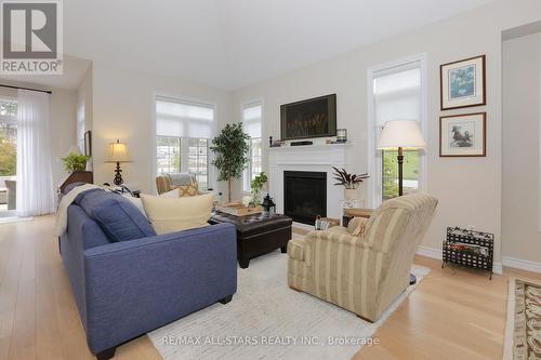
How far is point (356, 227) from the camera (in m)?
2.28
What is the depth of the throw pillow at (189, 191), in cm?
438.7
